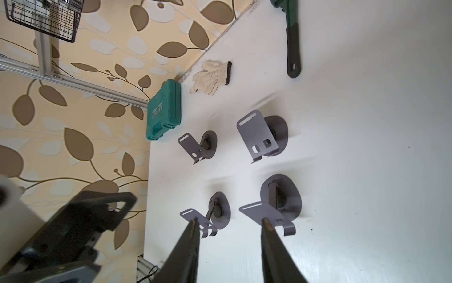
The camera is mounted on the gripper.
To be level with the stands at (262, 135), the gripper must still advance 21.4 cm.
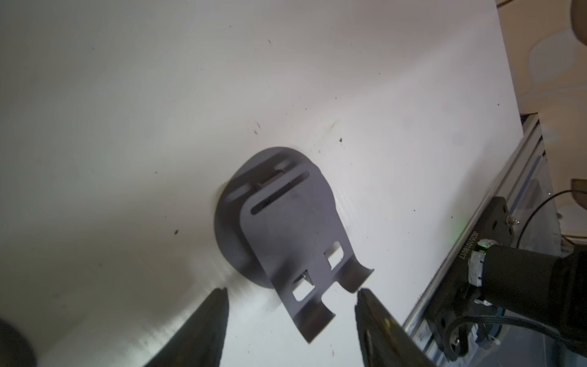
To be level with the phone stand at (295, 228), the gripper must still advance 3.5 cm.
